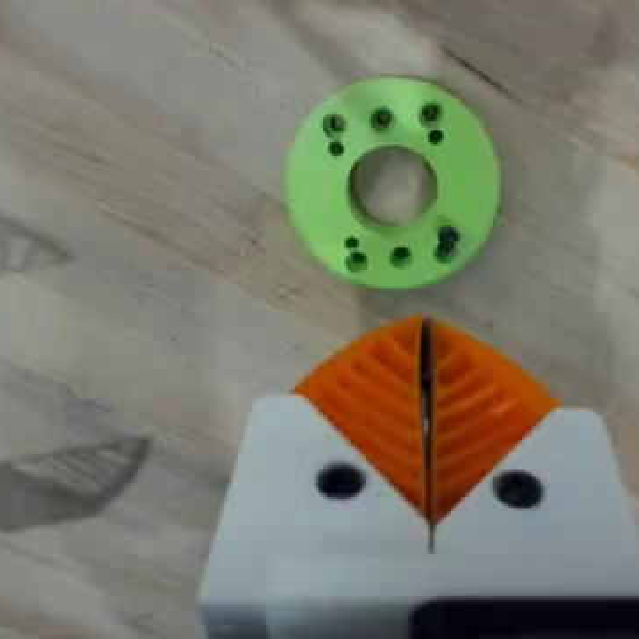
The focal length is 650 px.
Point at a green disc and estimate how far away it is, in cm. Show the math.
Pixel: (391, 112)
Edge pixels: (286, 183), (499, 183)
Size in the image = 499 - 286 = 213 px
Real size ≈ 8.8 cm
Depth = focal length × real size / size in the image = 650 × 8.8 / 213 = 26.9 cm
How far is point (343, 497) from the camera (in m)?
0.128
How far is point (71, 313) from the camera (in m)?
0.309
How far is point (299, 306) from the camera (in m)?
0.309
